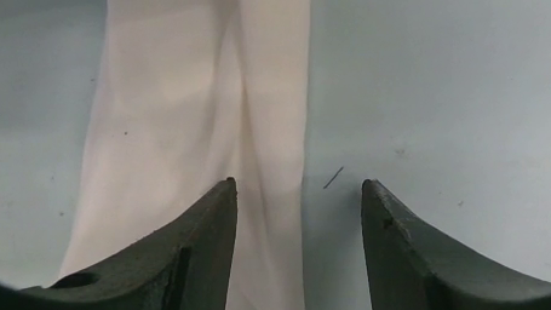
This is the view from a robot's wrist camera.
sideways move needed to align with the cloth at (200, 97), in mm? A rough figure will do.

31 millimetres left, approximately.

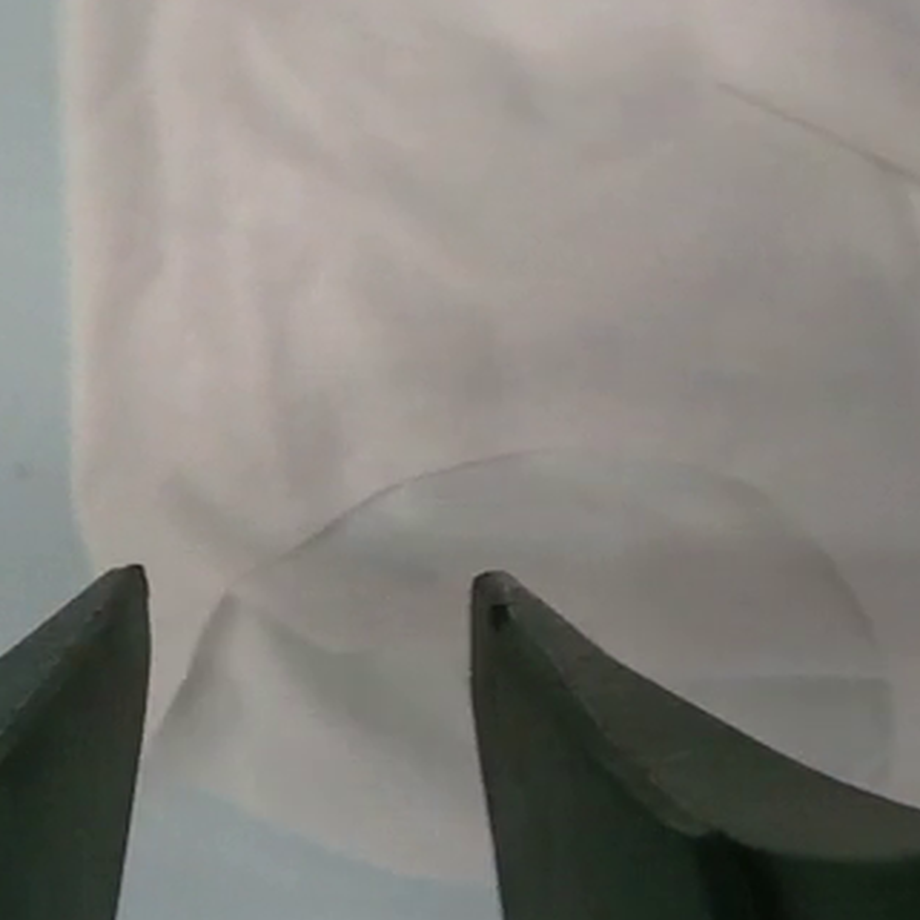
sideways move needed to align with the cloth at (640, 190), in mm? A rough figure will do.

58 millimetres right, approximately.

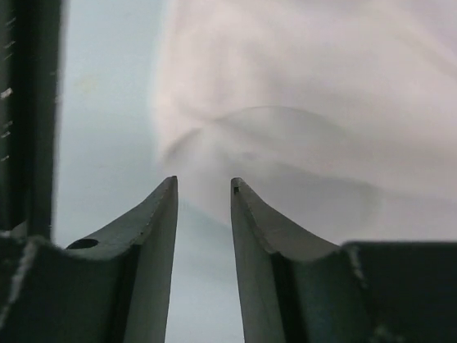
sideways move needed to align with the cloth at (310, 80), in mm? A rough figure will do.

64 millimetres right, approximately.

